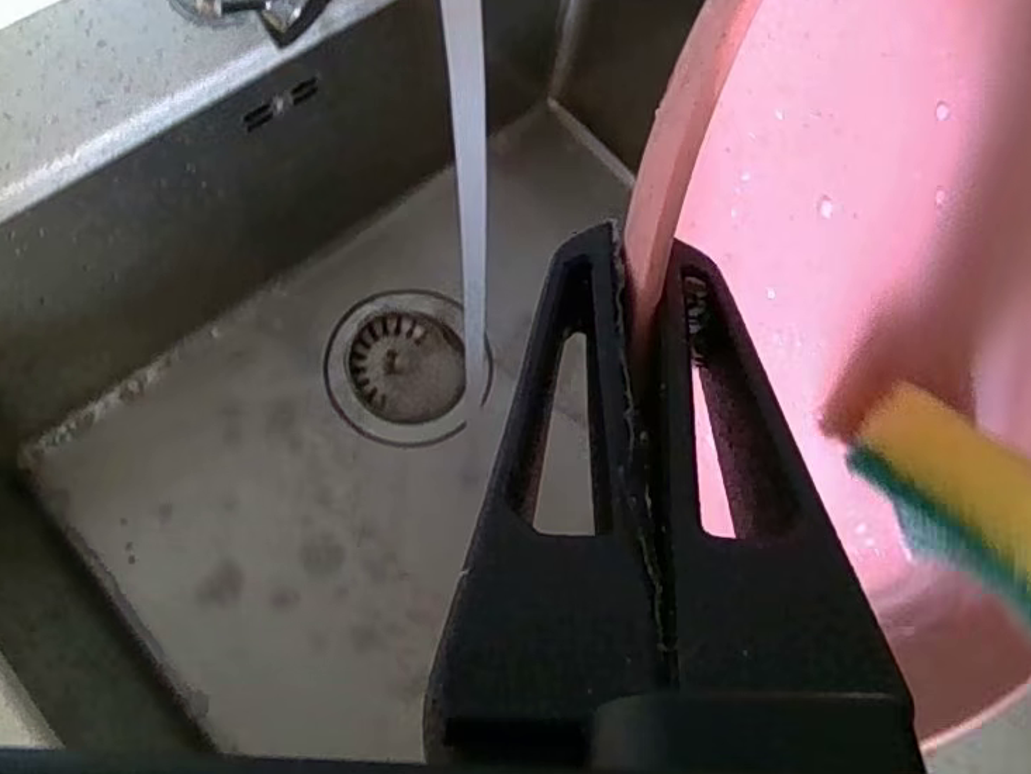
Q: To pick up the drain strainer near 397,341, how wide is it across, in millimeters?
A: Roughly 97 mm.
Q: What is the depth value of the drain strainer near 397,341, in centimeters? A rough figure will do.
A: Maybe 66 cm.
